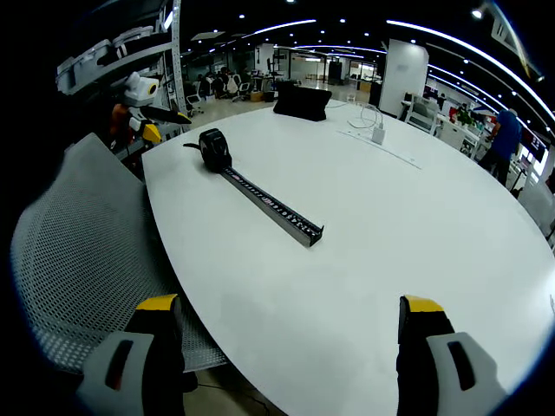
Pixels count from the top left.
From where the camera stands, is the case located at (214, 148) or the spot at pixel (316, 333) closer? The spot at pixel (316, 333) is nearer the lens.
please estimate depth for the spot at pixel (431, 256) Estimated at 21.5 cm.
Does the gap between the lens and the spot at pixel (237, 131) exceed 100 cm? no
